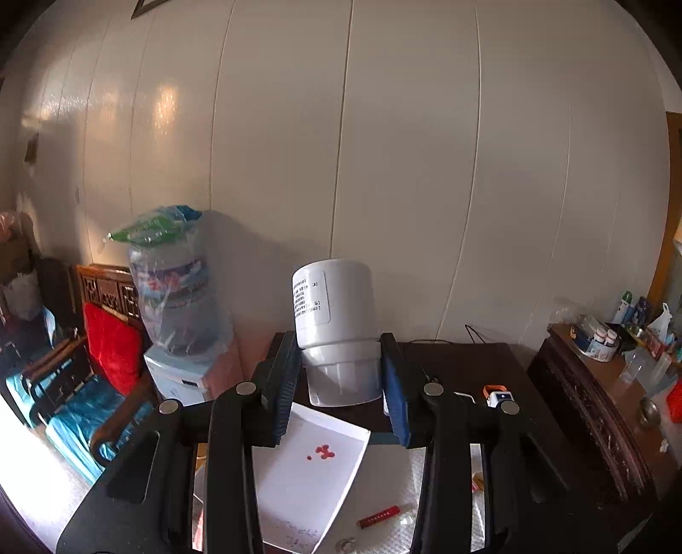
From the viewpoint of this photo, the dark wooden table at (464,366) is 74cm away.
From the viewpoint of this photo, the white plastic bottle at (335,307) is 10cm away.
Between pixel (294,267) and pixel (364,429), the one that lies farther from the camera is pixel (294,267).
In this image, the depth of pixel (460,305) is roughly 82cm.
